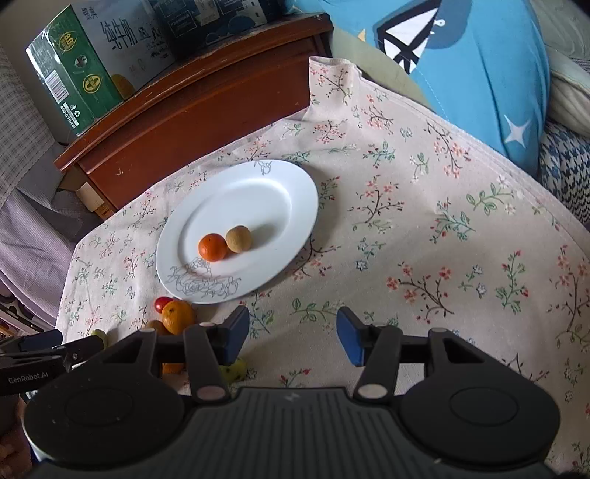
> what is distance of the surface at (x=361, y=440) to the camera
Roughly is fine.
The image puts the surface at (x=361, y=440) at a depth of 42 mm.
> How much larger is the depth of the surface at (x=245, y=189) than that of the surface at (x=368, y=17)? Roughly is fine.
Subtracting the depth of the surface at (x=368, y=17) from that of the surface at (x=245, y=189) gives 150 mm.
> Estimate depth: the surface at (x=399, y=28). Roughly is fine.
The distance between the lens and the surface at (x=399, y=28) is 163 mm.
